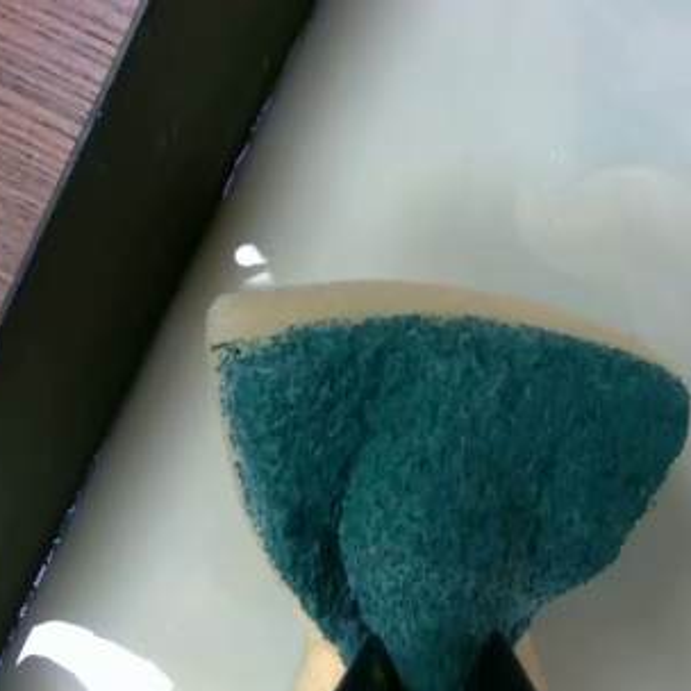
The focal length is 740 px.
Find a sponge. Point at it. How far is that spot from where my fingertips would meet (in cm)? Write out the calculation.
Where the fingertips would meet: at (433, 671), depth ~ 9.5 cm
Sponge: at (455, 423), depth ~ 8.9 cm
Ahead = object depth - fingertip depth = 8.9 - 9.5 = -0.6 cm
Right of the fingertips ~ 0.3 cm
Down from the fingertips ~ -3.2 cm
Straight-line distance = sqrt(ahead**2 + right**2 + down**2) = sqrt((-0.6)**2 + 0.3**2 + (-3.2)**2) = 3.3 cm
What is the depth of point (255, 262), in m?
0.14
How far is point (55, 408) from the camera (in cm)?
12.3
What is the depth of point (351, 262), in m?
0.14
